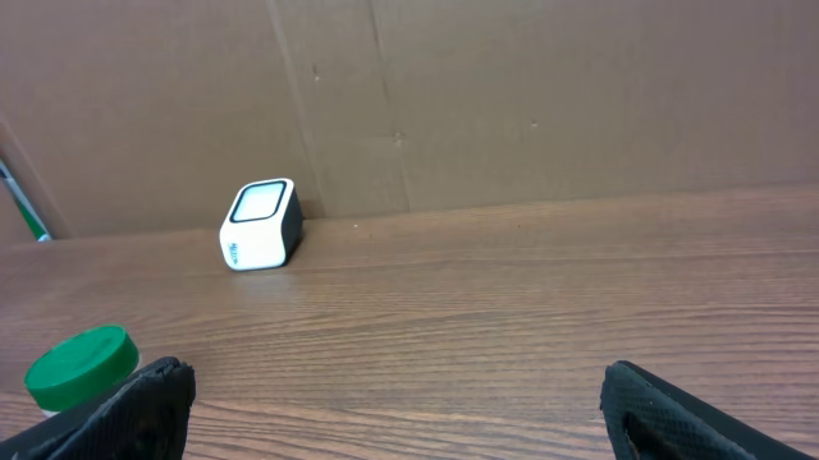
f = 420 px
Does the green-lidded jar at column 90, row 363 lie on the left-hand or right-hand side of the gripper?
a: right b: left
b
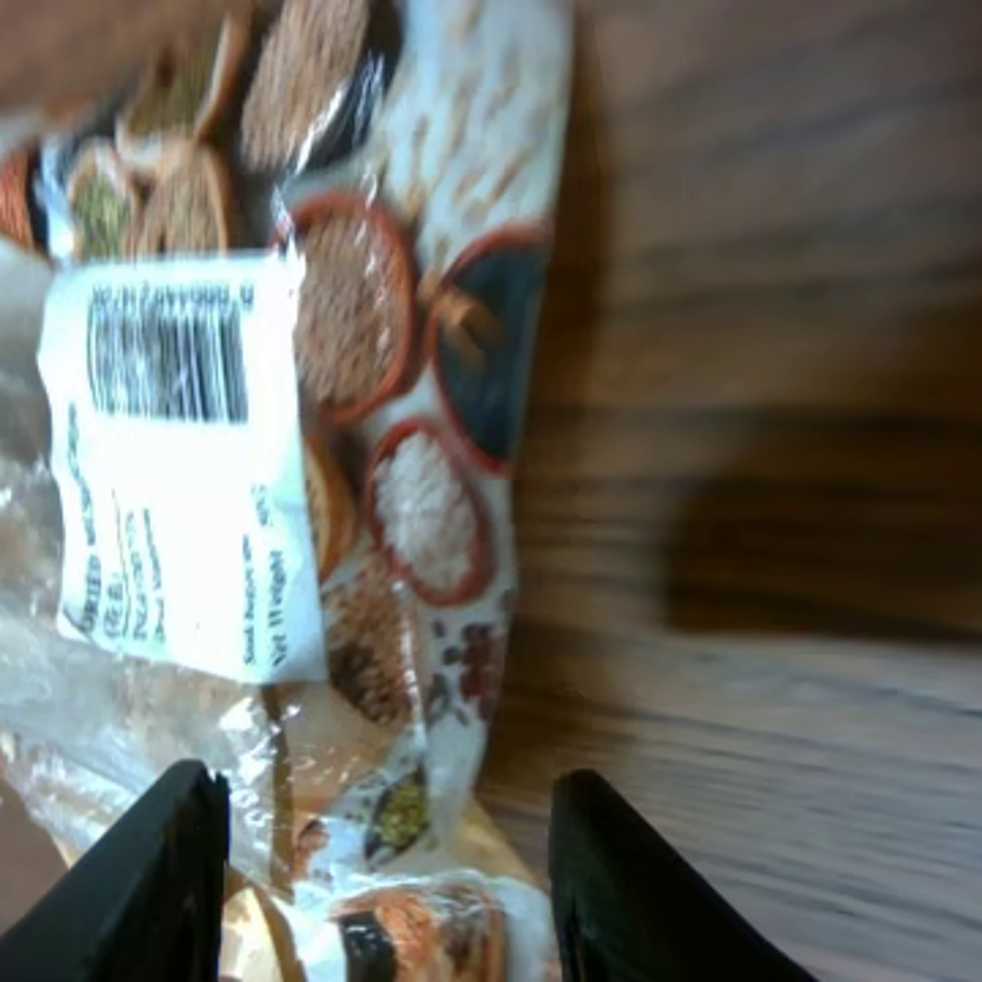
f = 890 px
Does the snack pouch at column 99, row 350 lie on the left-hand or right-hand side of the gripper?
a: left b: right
a
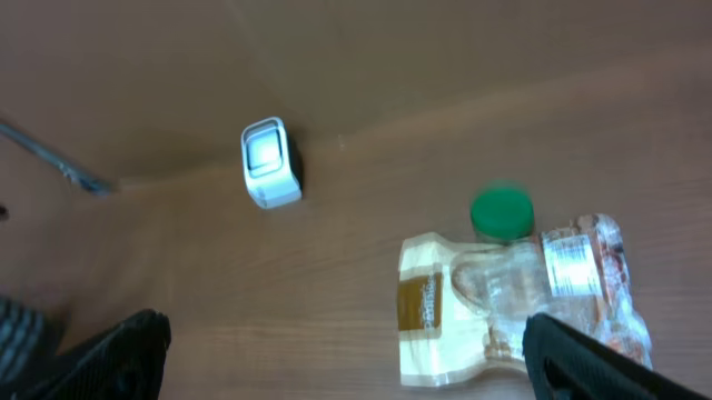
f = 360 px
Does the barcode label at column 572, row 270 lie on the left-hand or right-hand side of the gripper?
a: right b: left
a
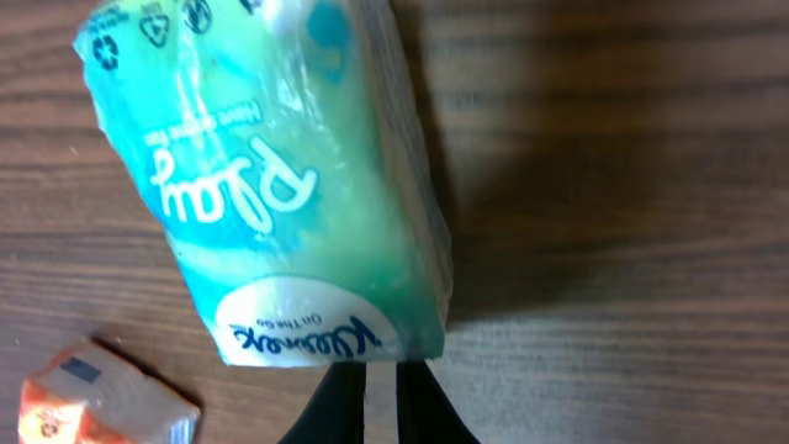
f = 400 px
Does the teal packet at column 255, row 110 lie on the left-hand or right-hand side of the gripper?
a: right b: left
b
